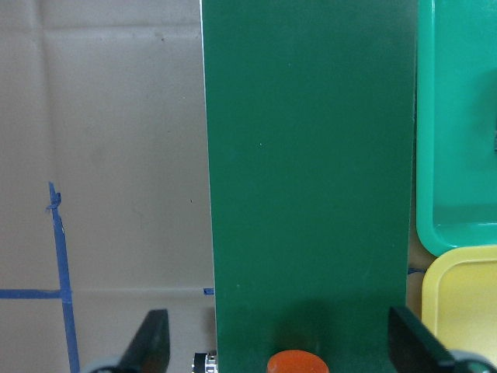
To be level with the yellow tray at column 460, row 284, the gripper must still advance 18.1 centimetres.
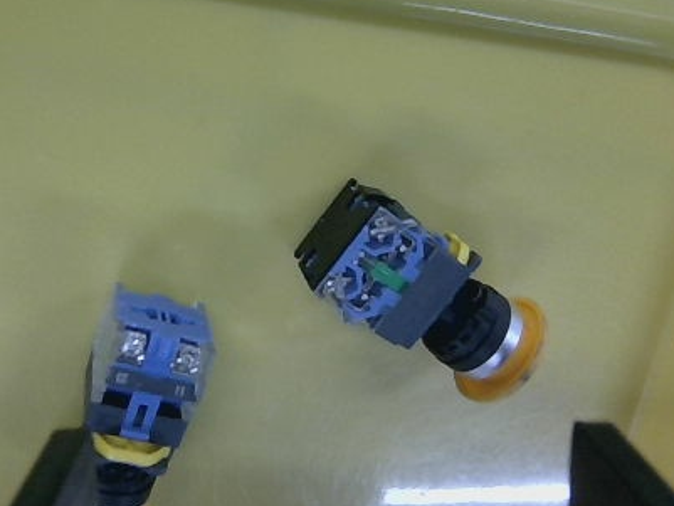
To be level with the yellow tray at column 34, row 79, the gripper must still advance 6.8 centimetres.
